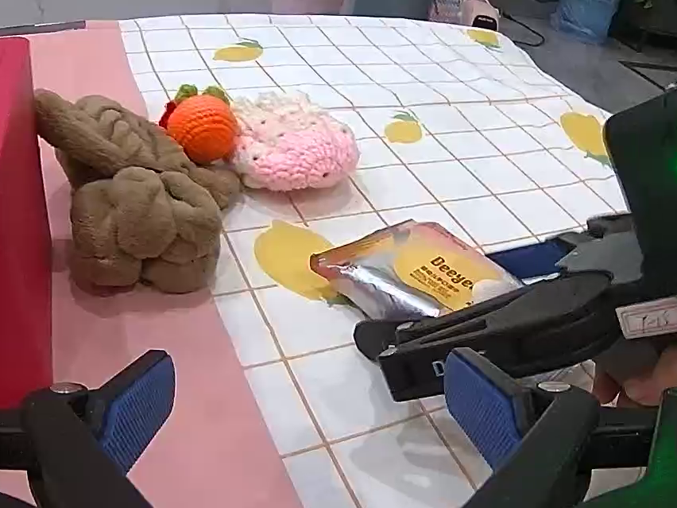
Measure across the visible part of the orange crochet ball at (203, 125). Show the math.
Real size: about 4.2 cm
Edges: (182, 100), (228, 154)
Apparent size = sqrt((228 - 182)^2 + (154 - 100)^2) = 71 px
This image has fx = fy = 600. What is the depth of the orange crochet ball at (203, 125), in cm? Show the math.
Depth = focal length * real size / apparent size = 600 * 4.2 / 71 = 35.5 cm
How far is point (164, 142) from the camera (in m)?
0.303
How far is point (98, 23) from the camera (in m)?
0.549
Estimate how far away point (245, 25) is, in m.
0.590
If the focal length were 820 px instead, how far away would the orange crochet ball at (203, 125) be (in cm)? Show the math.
Depth = focal length * real size / apparent size = 820 * 4.2 / 71 = 48.5 cm
